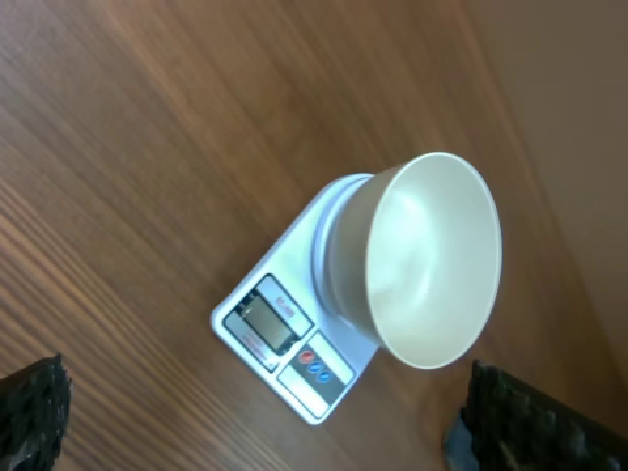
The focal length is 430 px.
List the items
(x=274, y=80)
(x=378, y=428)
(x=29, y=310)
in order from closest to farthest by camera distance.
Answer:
(x=29, y=310), (x=274, y=80), (x=378, y=428)

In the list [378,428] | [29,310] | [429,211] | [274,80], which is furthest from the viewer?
[378,428]

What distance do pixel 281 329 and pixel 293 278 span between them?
0.141ft

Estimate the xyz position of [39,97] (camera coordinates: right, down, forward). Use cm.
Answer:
(-17.4, -8.8, 25.3)

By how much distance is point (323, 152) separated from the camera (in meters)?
0.40

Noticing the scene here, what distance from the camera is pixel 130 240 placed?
29.1cm

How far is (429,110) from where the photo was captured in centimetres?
48.9

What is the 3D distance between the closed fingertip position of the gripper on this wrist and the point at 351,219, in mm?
227

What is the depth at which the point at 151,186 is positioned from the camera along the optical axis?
299mm

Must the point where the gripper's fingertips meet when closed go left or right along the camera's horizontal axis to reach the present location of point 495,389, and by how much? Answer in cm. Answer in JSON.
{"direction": "right", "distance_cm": 4.8}

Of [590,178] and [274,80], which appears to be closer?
[274,80]

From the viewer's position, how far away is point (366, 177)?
39.1cm

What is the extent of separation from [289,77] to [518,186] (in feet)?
1.28

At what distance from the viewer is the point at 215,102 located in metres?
0.33

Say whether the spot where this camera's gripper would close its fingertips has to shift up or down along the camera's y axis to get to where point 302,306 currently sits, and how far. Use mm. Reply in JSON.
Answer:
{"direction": "down", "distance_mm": 26}

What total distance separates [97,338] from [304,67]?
0.28 meters

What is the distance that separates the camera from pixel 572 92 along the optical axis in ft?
1.72

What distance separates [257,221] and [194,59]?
0.14m

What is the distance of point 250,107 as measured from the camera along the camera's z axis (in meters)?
0.35

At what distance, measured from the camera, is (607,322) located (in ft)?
2.51

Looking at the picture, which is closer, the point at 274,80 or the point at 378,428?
the point at 274,80

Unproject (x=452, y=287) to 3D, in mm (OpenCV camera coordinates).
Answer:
(125, 48, 403)

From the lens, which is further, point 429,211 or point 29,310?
point 429,211

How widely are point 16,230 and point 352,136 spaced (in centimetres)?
29.6

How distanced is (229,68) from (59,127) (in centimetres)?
13.8

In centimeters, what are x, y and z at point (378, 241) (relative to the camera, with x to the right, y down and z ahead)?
(5.7, 0.5, 39.0)

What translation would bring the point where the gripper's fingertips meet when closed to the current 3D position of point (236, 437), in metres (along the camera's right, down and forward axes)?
(-0.055, 0.135, 0.253)
